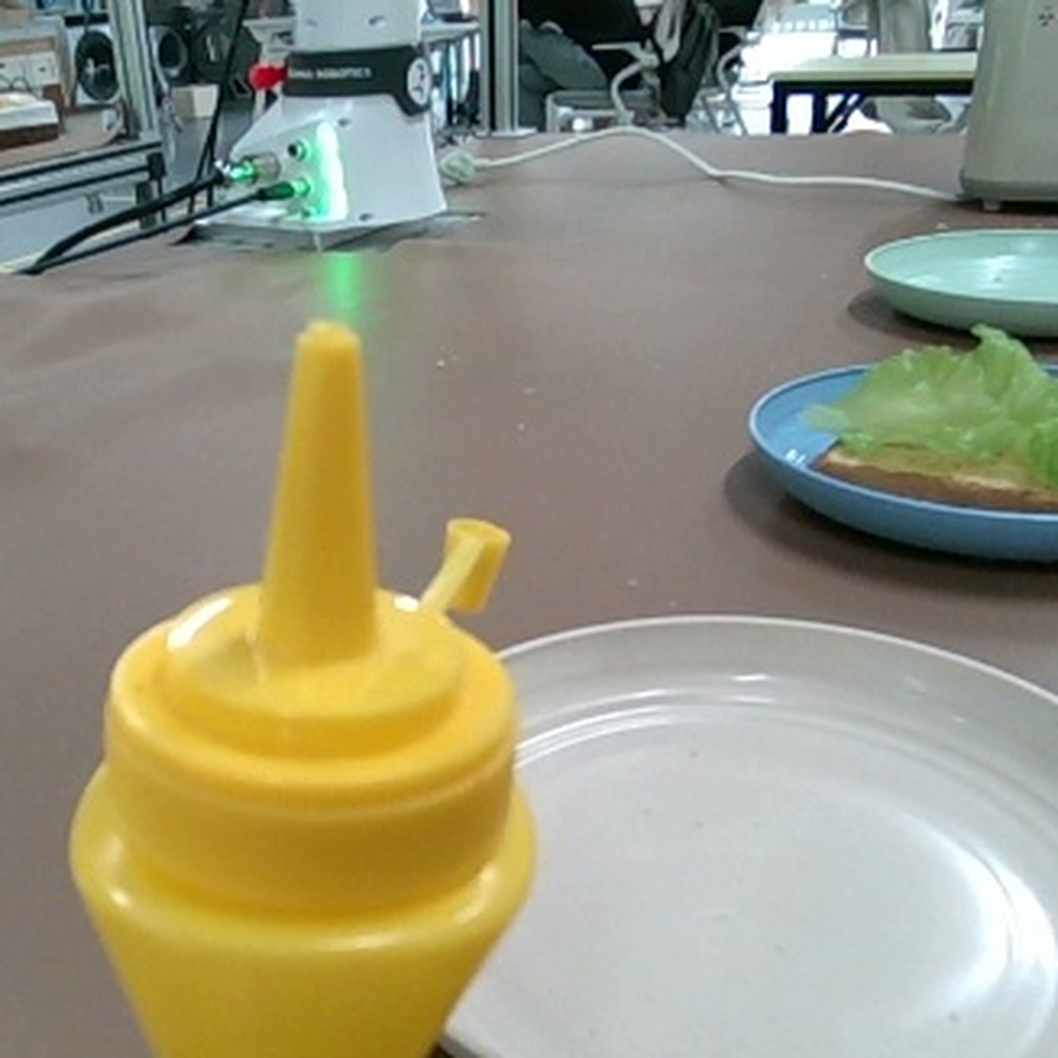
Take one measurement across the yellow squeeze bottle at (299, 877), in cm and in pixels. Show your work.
Real size ≈ 3.9 cm
Opposite edges: (89, 789), (483, 955)
Size in the image = √((483 - 89)² + (955 - 789)²) = 428 px
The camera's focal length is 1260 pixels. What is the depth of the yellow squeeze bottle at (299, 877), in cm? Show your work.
Depth = focal length × real size / size in the image = 1260 × 3.9 / 428 = 11.5 cm
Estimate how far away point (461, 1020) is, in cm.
25.2
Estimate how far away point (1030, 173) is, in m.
1.023
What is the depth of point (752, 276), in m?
0.873
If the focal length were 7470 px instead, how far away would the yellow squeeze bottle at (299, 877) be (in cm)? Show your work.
Depth = focal length × real size / size in the image = 7470 × 3.9 / 428 = 68.1 cm
